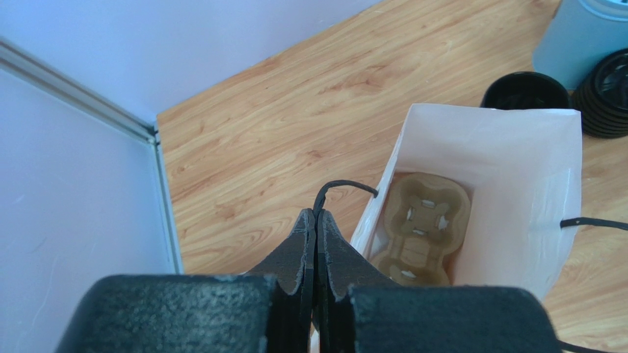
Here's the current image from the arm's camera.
Operator: What depth would a depth sensor at the camera report for the spot at x=129, y=86?
Robot: approx. 23.2 in
Operator: What depth would a depth sensor at the camera report for the spot at x=424, y=306?
Robot: approx. 1.2 in
Operator: What depth would a depth sensor at the camera report for the spot at x=249, y=287?
Robot: approx. 1.3 in
Operator: What depth would a depth sensor at the camera report for the spot at x=116, y=42?
Robot: approx. 20.1 in
Operator: What depth would a depth sensor at the camera report for the spot at x=270, y=80?
Robot: approx. 24.5 in
Operator: What depth would a depth sensor at the camera report for the spot at x=331, y=16?
Robot: approx. 23.8 in
Operator: Need depth of the spot at x=562, y=284 from the camera.
Robot: approx. 15.9 in
